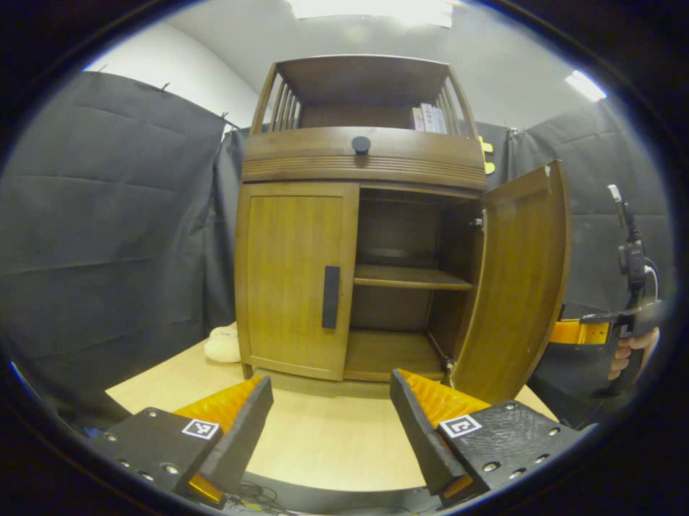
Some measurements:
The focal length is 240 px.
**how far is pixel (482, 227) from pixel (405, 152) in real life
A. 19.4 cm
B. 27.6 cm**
B

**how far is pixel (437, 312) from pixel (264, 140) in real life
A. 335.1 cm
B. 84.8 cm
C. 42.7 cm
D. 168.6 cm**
B

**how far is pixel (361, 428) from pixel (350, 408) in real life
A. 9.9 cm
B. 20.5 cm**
A

